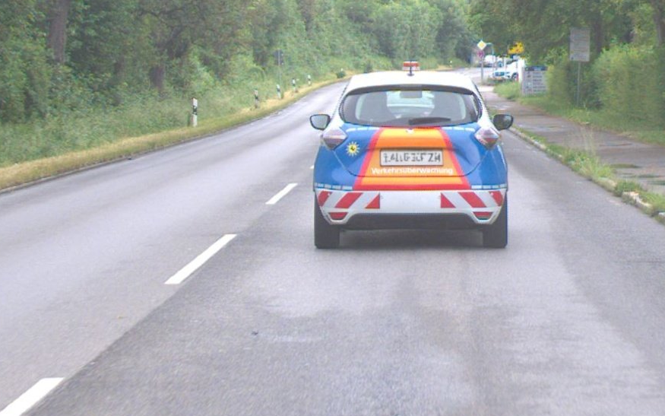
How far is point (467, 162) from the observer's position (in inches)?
853

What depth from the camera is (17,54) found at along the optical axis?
60.8 m

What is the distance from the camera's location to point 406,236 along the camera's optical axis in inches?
854

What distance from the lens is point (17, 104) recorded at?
195ft

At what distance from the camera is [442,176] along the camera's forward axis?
2171 cm

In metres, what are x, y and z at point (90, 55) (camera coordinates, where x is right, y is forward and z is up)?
(-6.85, 73.84, 4.26)

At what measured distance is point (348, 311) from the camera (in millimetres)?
17825

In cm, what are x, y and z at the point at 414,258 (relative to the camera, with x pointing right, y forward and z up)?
(71, 2268, -43)

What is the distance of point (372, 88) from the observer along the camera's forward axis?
22012mm

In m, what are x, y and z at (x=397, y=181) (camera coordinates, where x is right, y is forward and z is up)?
(0.54, 21.66, 0.22)

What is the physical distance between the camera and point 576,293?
19.3m

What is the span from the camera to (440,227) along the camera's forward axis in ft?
70.9
